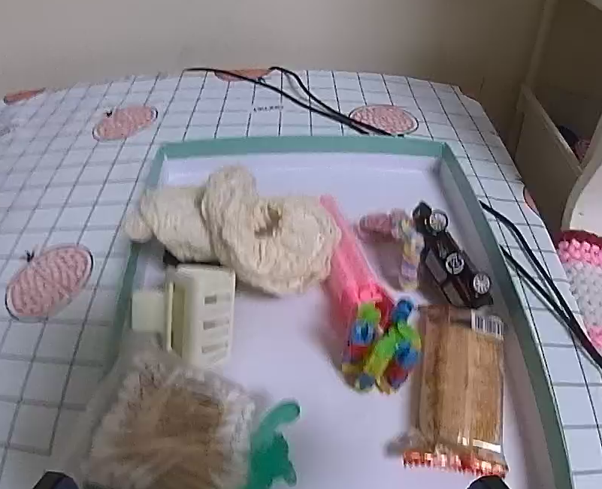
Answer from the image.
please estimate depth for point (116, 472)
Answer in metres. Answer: 0.166 metres
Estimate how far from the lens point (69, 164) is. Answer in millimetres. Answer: 395 millimetres
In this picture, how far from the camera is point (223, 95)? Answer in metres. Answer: 0.483 metres
